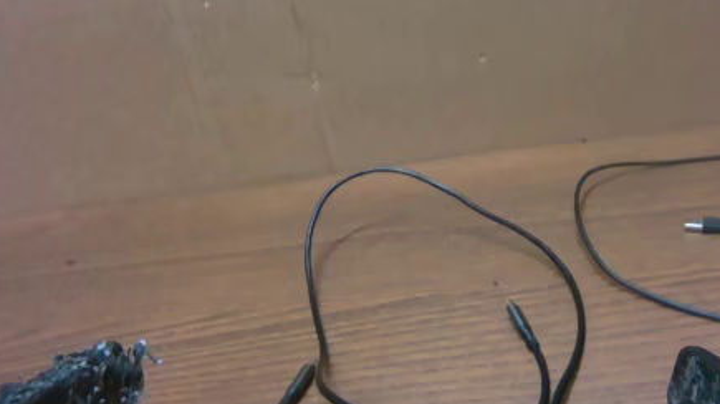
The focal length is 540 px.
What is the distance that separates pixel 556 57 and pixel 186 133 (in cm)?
44.8

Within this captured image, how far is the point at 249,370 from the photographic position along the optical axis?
388 mm

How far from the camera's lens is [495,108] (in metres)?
0.591

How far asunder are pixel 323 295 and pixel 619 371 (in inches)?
9.07

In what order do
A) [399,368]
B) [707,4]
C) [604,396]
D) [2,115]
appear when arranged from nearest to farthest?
[604,396], [399,368], [707,4], [2,115]

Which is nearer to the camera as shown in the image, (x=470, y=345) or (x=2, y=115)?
(x=470, y=345)

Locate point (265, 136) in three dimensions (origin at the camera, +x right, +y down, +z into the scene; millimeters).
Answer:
(-113, -80, 662)

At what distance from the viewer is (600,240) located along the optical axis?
1.384ft

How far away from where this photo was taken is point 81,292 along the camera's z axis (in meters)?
0.544

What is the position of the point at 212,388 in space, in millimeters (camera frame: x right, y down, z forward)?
(-99, 126, 382)

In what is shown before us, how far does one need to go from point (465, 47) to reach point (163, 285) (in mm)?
386

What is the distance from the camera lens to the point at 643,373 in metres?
0.303

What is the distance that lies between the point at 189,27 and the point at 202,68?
1.88 inches

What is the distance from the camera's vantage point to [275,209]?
0.609 m

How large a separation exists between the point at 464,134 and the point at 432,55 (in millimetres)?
99

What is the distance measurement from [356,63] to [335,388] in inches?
14.49

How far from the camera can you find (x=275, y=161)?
67.5 cm

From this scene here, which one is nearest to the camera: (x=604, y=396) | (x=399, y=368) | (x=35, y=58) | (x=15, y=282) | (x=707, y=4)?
(x=604, y=396)

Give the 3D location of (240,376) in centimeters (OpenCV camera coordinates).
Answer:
(-8.1, 12.0, 38.5)

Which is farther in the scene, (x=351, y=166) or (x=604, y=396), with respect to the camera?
(x=351, y=166)

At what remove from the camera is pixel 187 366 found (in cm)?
40.8

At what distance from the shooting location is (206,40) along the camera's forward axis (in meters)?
0.619
